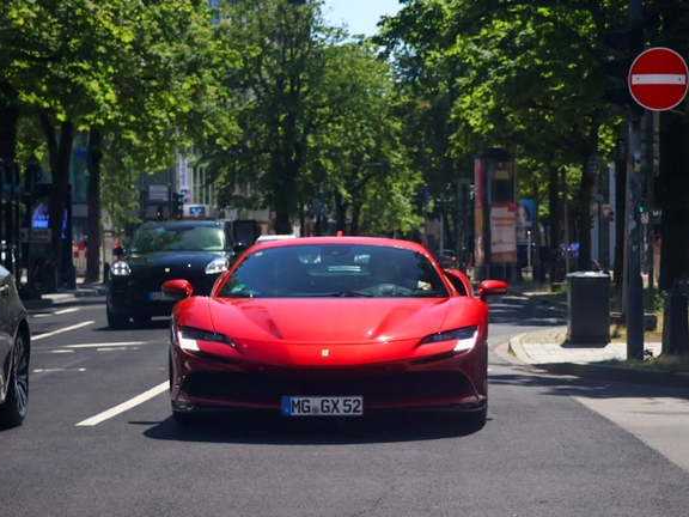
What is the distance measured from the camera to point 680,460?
890 cm

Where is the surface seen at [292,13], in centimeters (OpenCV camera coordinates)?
(-262, -1231, 7743)

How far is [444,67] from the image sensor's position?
6669cm

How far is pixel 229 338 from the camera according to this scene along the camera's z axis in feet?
32.4

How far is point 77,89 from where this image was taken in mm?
31273

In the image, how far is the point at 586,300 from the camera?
763 inches

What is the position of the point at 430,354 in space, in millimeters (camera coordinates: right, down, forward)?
(545, 614, 9806)

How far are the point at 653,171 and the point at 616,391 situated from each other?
12.9 feet

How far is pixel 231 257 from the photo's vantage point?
80.7 feet

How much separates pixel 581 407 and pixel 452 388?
2379 mm

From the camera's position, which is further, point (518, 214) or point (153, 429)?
point (518, 214)

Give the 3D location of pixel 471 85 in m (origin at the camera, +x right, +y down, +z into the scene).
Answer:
(2.96, -4.02, 35.79)

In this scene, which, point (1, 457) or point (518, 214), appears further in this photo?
point (518, 214)

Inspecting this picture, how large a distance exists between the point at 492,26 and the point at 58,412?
21.0 meters

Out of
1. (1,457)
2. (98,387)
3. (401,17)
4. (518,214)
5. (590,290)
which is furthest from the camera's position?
(518,214)

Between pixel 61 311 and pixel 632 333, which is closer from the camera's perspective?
pixel 632 333

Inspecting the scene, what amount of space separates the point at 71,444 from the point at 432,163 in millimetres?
64663

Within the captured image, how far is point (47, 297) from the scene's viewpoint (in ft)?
128

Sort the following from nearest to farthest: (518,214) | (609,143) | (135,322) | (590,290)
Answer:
(590,290) → (135,322) → (609,143) → (518,214)

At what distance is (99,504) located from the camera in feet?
24.2

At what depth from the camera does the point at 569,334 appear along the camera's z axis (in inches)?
772

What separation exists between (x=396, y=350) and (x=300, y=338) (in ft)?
2.03

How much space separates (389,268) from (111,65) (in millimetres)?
21143
